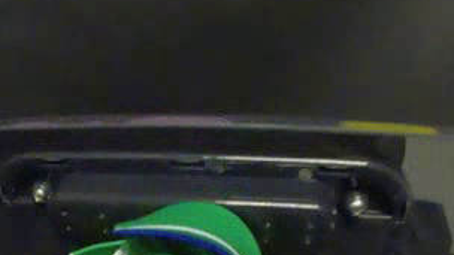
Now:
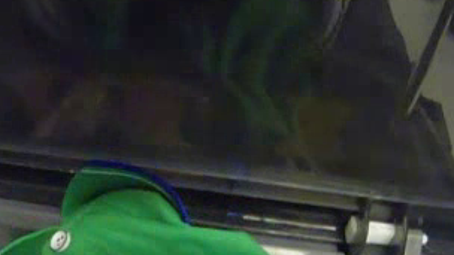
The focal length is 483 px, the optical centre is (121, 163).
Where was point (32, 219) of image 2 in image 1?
out of view
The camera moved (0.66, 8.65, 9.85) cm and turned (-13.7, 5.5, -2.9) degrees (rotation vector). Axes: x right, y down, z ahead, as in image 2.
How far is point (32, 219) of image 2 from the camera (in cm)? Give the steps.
Same point in image 1: out of view, so can't triangulate
Depth by eye ≈ 25.2 cm
